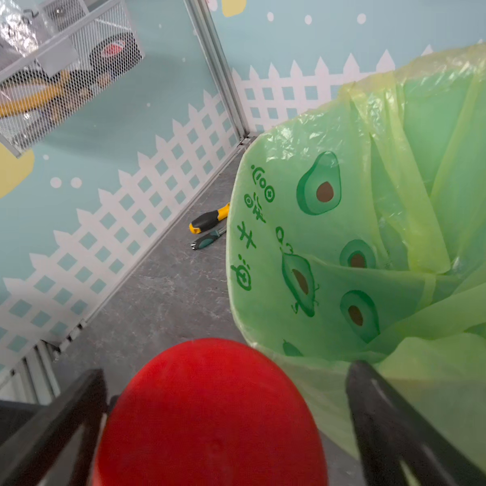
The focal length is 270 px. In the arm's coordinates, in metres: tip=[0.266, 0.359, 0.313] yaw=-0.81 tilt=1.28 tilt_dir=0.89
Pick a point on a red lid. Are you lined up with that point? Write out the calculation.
Red lid: at (207, 421)
Spot straight below the gripper: (221, 390)
Offset right in the picture ~ 0.000 m
Offset up in the picture ~ -0.011 m
Picture right, in the arm's axes = (cos(yaw), sin(yaw)) = (cos(-0.81), sin(-0.81)) = (0.689, -0.724)
Picture up, in the arm's axes = (-sin(yaw), cos(yaw)) = (0.724, 0.689)
Move = offset right * picture right + offset up * picture up = 0.000 * (0.689, -0.724) + (-0.011) * (0.724, 0.689) = (-0.008, -0.008) m
Goal = tip + move = (0.266, 0.359) + (-0.008, -0.008) = (0.258, 0.351) m
Distance to move = sqrt((-0.008)**2 + (-0.008)**2) = 0.011 m
Lined up (within 0.02 m)? 0.011 < 0.02, so yes
